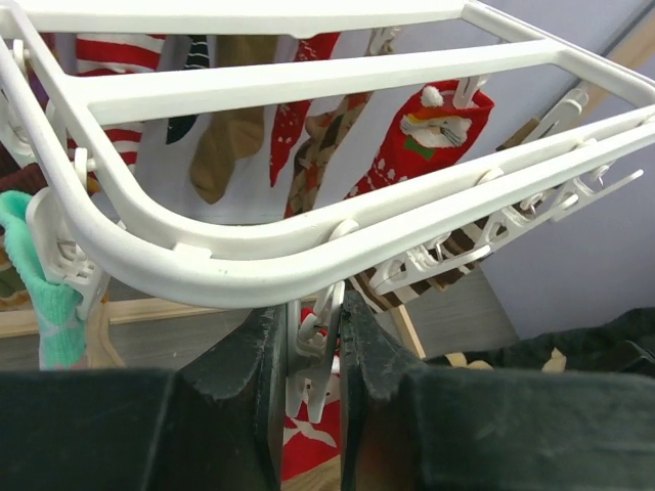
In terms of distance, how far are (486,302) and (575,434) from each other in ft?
2.948

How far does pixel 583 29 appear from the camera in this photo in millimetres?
623

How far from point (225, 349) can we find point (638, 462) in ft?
0.253

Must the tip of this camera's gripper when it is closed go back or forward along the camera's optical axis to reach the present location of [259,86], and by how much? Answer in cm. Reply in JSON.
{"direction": "forward", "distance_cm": 2.7}

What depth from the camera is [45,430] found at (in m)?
0.030

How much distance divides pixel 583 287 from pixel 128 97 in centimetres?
79.3

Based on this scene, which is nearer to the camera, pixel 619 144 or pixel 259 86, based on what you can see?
pixel 259 86

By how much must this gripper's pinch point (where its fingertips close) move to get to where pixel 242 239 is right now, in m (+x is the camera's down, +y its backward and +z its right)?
(-0.020, 0.044, -0.014)

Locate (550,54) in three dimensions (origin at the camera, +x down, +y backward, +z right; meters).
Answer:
(-0.118, -0.275, 0.138)

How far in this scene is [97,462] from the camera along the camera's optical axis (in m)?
0.032

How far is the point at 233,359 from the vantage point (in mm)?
87

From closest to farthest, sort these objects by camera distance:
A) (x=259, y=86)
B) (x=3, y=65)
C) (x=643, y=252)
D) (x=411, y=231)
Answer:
(x=411, y=231), (x=3, y=65), (x=259, y=86), (x=643, y=252)

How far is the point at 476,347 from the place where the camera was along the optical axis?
792 millimetres

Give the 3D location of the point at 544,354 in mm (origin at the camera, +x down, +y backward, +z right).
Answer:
(170, -693, 339)

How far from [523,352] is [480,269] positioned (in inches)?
9.11

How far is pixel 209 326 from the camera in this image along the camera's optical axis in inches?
24.12

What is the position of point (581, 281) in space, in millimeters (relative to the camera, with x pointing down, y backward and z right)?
(62, -753, 430)

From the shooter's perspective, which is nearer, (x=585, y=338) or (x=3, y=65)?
(x=3, y=65)

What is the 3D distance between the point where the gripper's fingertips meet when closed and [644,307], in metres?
0.645

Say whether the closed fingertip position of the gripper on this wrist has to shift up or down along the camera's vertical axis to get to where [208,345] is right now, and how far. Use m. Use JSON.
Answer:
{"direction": "down", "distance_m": 0.117}

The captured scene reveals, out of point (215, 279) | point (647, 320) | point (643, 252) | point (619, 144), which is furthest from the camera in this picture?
point (643, 252)

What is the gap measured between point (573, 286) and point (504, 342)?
15.7 centimetres

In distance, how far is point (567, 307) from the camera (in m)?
0.773

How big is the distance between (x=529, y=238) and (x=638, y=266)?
19.0 cm

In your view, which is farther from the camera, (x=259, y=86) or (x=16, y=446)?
(x=259, y=86)

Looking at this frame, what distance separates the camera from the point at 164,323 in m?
0.588

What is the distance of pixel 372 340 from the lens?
10.0 cm
